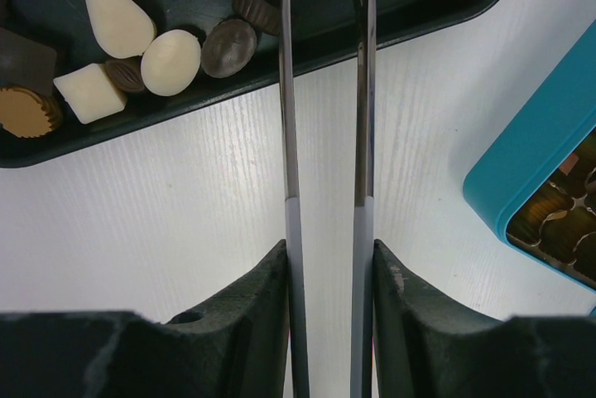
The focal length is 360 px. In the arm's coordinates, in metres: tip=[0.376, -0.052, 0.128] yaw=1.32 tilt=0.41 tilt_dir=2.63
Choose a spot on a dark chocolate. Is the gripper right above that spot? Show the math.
Dark chocolate: at (228, 49)
Going straight down, the gripper lands at: (313, 149)
Offset right in the image ≈ -0.046 m
Offset up in the image ≈ 0.069 m
Image right, in the arm's axes = (cos(yaw), sin(yaw)) = (cos(1.32), sin(1.32)) = (0.248, 0.969)
Image up, in the arm's axes = (-sin(yaw), cos(yaw)) = (-0.969, 0.248)
Move = offset right × image right + offset up × image up = -0.046 × (0.248, 0.969) + 0.069 × (-0.969, 0.248) = (-0.078, -0.027) m
Target = tip + move = (0.376, -0.052) + (-0.078, -0.027) = (0.298, -0.079) m
Length of the move = √((-0.078)² + (-0.027)²) = 0.083 m
Lined up (within 0.02 m)? 0.083 ≥ 0.02, so no
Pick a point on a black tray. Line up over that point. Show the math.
Black tray: at (50, 21)
Going straight down, the gripper lands at: (313, 149)
Offset right in the image ≈ -0.141 m
Offset up in the image ≈ 0.084 m
Image right, in the arm's axes = (cos(yaw), sin(yaw)) = (cos(1.32), sin(1.32)) = (0.248, 0.969)
Image up, in the arm's axes = (-sin(yaw), cos(yaw)) = (-0.969, 0.248)
Move = offset right × image right + offset up × image up = -0.141 × (0.248, 0.969) + 0.084 × (-0.969, 0.248) = (-0.116, -0.116) m
Target = tip + move = (0.376, -0.052) + (-0.116, -0.116) = (0.260, -0.168) m
Length of the move = √((-0.116)² + (-0.116)²) = 0.164 m
Lined up to begin with (within 0.02 m)? 0.164 ≥ 0.02, so no
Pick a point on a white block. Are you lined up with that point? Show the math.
White block: at (94, 99)
Going straight down, the gripper lands at: (313, 149)
Offset right in the image ≈ -0.124 m
Offset up in the image ≈ 0.045 m
Image right, in the arm's axes = (cos(yaw), sin(yaw)) = (cos(1.32), sin(1.32)) = (0.248, 0.969)
Image up, in the arm's axes = (-sin(yaw), cos(yaw)) = (-0.969, 0.248)
Move = offset right × image right + offset up × image up = -0.124 × (0.248, 0.969) + 0.045 × (-0.969, 0.248) = (-0.074, -0.109) m
Target = tip + move = (0.376, -0.052) + (-0.074, -0.109) = (0.302, -0.161) m
Length of the move = √((-0.074)² + (-0.109)²) = 0.132 m
Lined up (within 0.02 m)? 0.132 ≥ 0.02, so no
